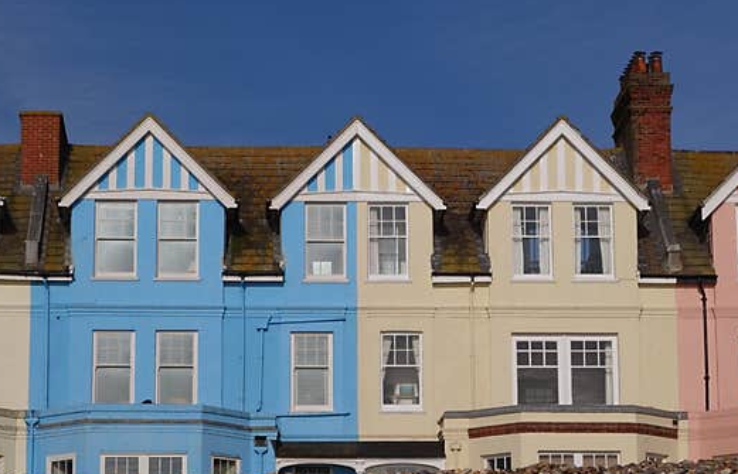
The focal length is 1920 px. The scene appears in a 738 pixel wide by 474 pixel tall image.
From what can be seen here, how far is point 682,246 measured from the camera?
44.3 metres

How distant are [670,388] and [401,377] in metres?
6.11

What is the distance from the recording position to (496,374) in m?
43.0

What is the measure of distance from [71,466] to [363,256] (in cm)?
806

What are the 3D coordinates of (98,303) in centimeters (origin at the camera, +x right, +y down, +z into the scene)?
(-606, 149, 4308)

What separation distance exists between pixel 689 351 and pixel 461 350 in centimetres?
523

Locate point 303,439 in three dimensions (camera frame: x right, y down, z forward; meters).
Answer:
(-1.44, 4.49, 42.48)

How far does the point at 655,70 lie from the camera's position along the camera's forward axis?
1841 inches

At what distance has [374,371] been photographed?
141 feet

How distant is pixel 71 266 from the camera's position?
141 ft

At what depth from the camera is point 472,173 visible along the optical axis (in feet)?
154

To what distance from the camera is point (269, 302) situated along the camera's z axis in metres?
43.3

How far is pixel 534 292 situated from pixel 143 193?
9128 mm

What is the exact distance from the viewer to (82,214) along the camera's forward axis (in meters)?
43.6

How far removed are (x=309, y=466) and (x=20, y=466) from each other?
20.6ft

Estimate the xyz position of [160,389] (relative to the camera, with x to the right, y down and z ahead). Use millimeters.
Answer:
(-4626, 3401, 42709)

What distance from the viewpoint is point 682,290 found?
43.7 meters

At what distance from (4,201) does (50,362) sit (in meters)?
4.25
